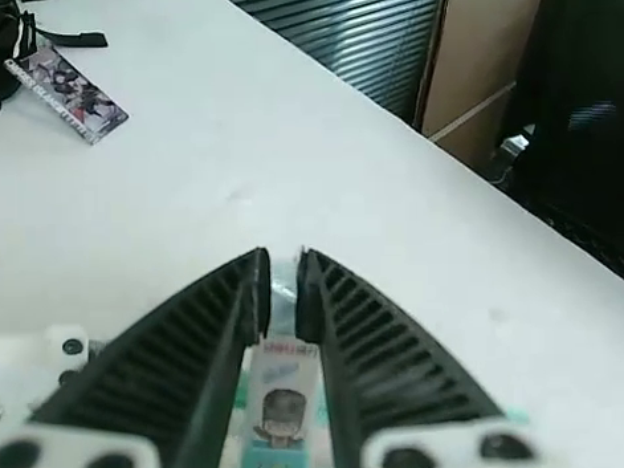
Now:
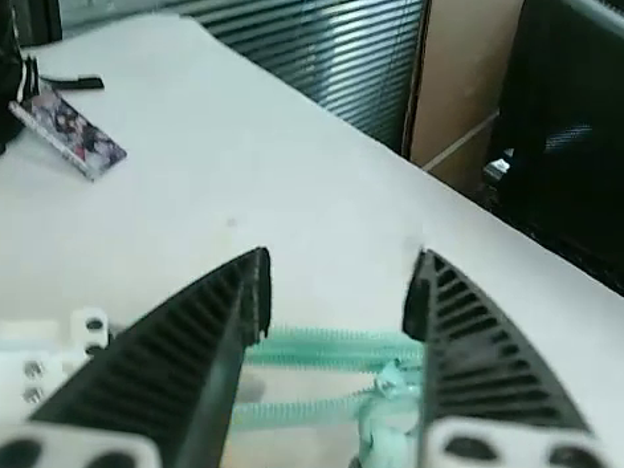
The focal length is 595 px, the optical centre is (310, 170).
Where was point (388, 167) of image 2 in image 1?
[399, 142]
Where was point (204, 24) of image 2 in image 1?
out of view
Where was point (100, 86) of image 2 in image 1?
[102, 44]
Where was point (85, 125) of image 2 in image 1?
[85, 85]
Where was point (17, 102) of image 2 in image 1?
[13, 60]
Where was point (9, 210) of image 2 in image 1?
[2, 173]
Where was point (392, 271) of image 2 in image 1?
[398, 252]
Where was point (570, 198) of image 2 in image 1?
[588, 180]
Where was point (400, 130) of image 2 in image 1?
[415, 95]
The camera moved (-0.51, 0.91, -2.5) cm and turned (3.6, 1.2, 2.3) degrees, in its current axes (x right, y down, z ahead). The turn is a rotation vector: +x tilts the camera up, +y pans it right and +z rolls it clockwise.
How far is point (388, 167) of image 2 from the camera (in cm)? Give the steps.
Match in image 1: (399, 142)
Lens distortion: small
With the camera's turn undone = (399, 142) rotated by (-3.6, -1.2, -2.3) degrees = (386, 176)
Disparity in y = 176 - 167 = 9 px, too small to triangulate
Depth by eye ≈ 62.7 cm
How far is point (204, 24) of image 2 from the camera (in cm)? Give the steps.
Match in image 1: out of view, so can't triangulate
Depth by eye ≈ 91.9 cm
